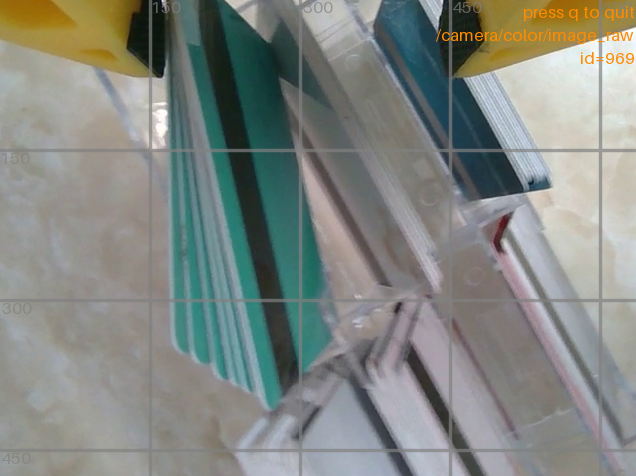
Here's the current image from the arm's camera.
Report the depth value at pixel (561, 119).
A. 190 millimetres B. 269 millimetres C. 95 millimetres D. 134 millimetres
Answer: A
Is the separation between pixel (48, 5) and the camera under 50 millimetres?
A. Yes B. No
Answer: B
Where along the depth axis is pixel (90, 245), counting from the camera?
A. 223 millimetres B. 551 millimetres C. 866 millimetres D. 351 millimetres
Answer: A
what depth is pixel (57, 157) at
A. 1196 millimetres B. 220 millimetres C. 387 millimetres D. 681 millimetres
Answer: B
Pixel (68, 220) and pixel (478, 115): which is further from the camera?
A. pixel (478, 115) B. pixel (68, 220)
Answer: B
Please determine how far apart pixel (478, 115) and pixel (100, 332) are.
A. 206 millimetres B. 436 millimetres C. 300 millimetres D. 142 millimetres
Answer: A
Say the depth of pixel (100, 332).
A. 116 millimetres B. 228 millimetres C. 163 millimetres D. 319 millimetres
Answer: B
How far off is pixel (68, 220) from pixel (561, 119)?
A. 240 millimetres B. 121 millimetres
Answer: A
